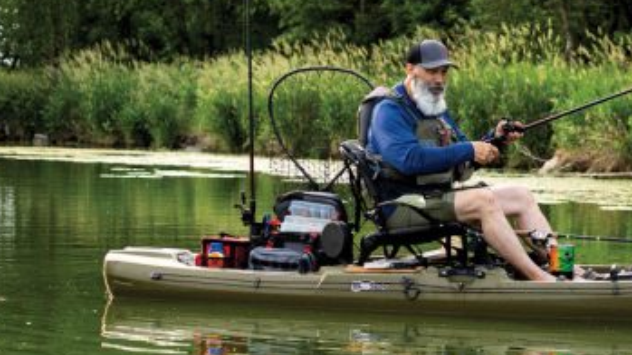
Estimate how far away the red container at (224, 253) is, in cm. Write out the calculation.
Endpoints: (200, 249), (249, 254)
Physical size ≈ 27.4 cm
Size in pixels = √((249 − 200)² + (254 − 249)²) = 49 px
Focal length ≈ 1920 px
Depth = focal length × physical size / size in pixels = 1920 × 27.4 / 49 = 1073.6 cm
